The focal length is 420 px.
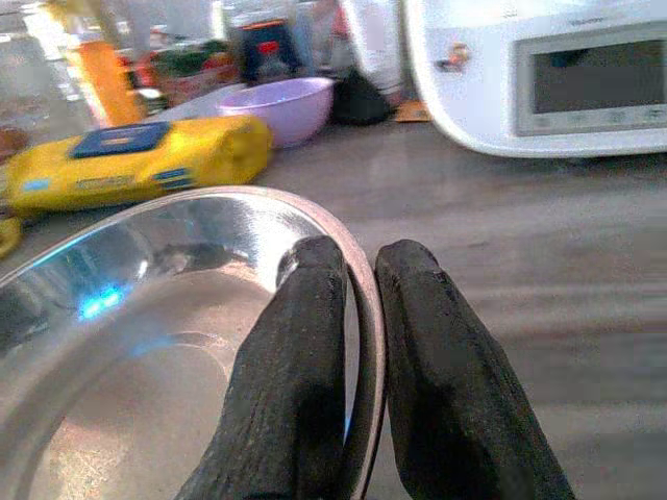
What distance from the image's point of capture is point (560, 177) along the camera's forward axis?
30.7cm

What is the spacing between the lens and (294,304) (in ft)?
0.232

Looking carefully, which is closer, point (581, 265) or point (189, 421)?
point (189, 421)

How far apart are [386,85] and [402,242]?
488mm

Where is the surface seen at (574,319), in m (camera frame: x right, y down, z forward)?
(0.106, 0.033, 0.188)

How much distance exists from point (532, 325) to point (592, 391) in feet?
0.126

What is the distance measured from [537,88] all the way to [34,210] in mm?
457

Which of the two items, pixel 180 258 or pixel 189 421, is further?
pixel 180 258

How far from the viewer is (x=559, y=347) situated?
0.176 m

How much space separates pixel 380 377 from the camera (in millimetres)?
73

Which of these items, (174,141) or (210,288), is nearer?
(210,288)

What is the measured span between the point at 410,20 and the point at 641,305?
0.288 m

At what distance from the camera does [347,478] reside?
0.066 m

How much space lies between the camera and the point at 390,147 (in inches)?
16.97

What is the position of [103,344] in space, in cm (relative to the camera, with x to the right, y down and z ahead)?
(-8.9, 3.9, 16.4)

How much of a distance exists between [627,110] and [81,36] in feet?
1.843

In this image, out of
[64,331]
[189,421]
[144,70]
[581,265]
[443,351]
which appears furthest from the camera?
[144,70]

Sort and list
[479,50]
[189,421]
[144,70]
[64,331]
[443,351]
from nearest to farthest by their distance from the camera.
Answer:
[443,351] < [189,421] < [64,331] < [479,50] < [144,70]

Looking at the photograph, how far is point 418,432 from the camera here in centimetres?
6.4

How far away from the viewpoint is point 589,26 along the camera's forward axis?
0.310 m

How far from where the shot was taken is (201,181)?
14.44 inches

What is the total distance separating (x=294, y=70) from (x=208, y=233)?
47.4 cm

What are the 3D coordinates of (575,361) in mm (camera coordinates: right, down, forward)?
(96, 47, 168)
